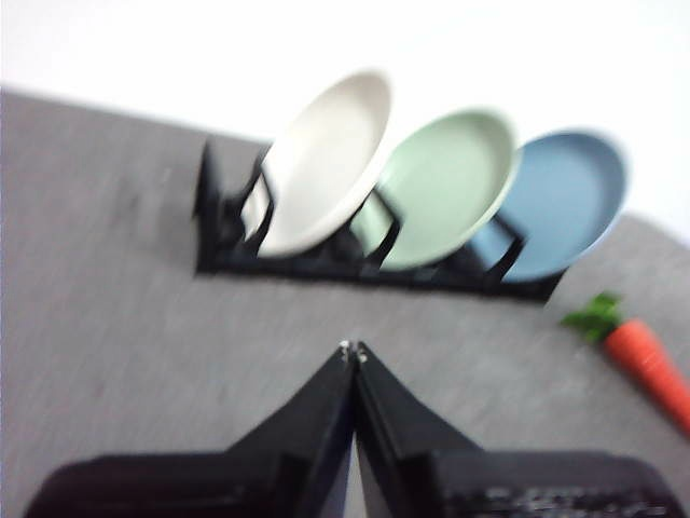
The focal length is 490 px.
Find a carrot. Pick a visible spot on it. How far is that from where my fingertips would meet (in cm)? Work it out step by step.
Where the fingertips would meet: pixel (352, 358), depth ≈ 13.3 cm
Carrot: pixel (631, 342), depth ≈ 50.1 cm
Forward = object depth - fingertip depth = 50.1 - 13.3 = 36.8 cm
Right of the fingertips ≈ 28.3 cm
Down from the fingertips ≈ 5.8 cm
Distance = √(forward² + right² + down²) = √(36.8² + 28.3² + 5.8²) = 46.8 cm
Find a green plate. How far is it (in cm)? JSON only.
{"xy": [446, 178], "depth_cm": 53.9}
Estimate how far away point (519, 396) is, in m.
0.416
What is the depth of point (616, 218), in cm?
50.3
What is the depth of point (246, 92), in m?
0.739
